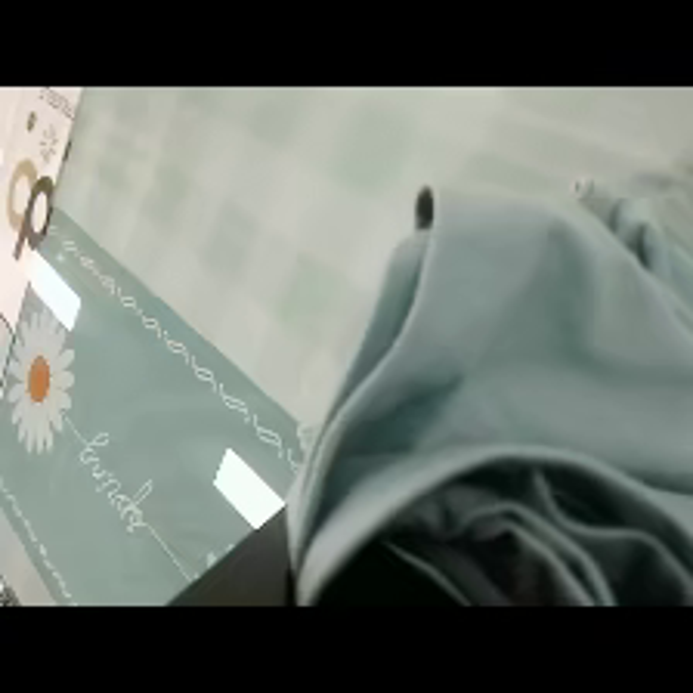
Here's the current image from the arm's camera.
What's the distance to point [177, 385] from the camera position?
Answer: 46.2cm
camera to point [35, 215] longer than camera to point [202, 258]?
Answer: yes
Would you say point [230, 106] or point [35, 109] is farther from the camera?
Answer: point [35, 109]
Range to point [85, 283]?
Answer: 56.0cm
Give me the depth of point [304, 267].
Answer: 37.5cm
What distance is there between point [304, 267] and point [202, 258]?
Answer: 9.3cm
